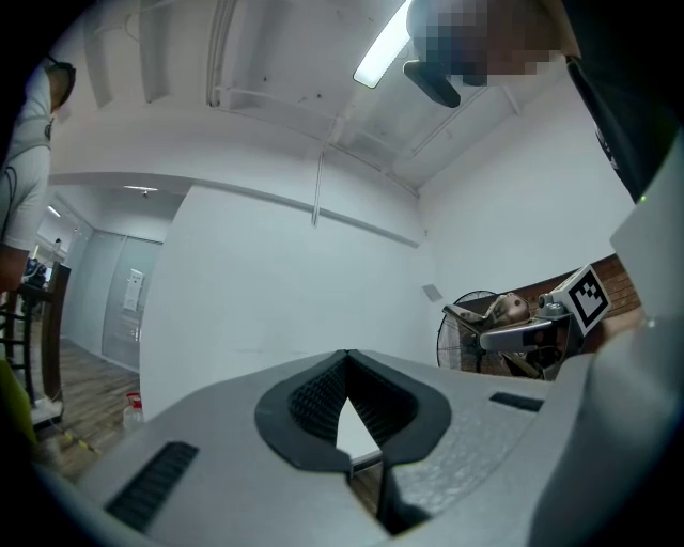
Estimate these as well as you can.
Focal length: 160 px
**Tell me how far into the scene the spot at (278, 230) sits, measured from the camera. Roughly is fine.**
113 cm

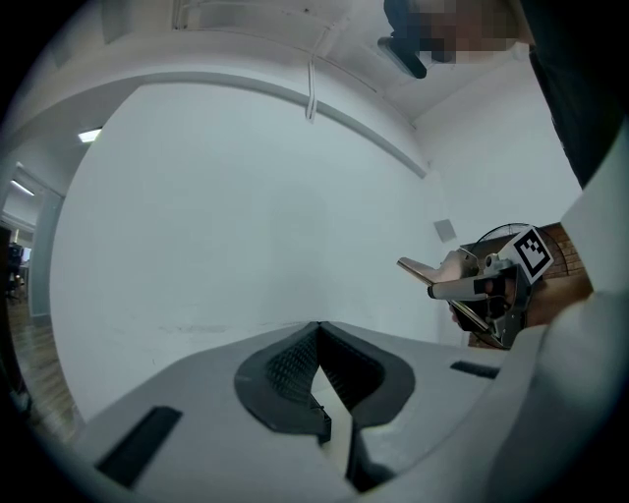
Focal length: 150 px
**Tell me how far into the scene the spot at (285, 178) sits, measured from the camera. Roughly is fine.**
53 cm

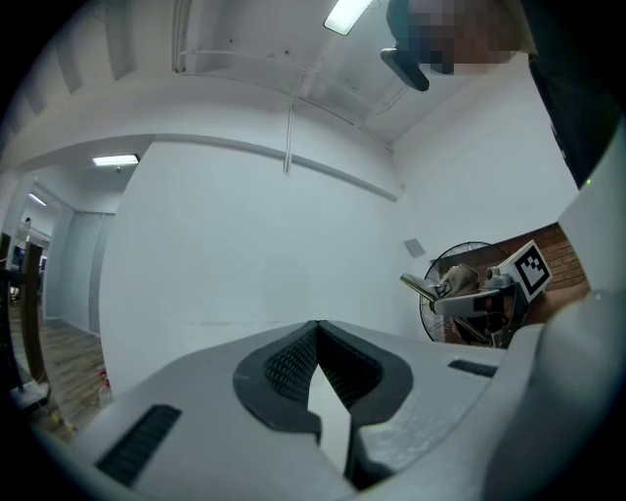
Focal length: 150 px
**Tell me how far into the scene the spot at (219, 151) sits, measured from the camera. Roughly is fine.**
81 cm

